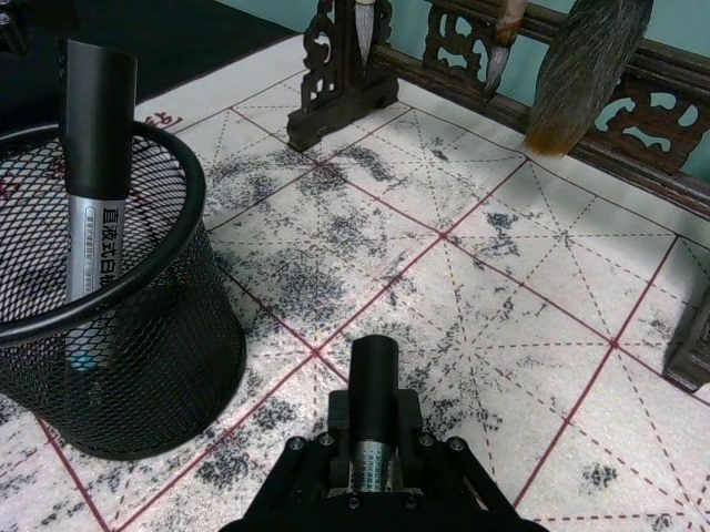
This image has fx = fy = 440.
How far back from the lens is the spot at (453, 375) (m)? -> 0.191 m
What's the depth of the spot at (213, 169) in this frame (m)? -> 0.280 m
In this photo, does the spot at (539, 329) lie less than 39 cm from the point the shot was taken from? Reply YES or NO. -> YES
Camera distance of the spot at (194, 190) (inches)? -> 4.9 in
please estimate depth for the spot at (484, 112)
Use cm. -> 23.3 cm
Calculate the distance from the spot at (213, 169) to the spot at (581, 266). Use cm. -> 22.6 cm
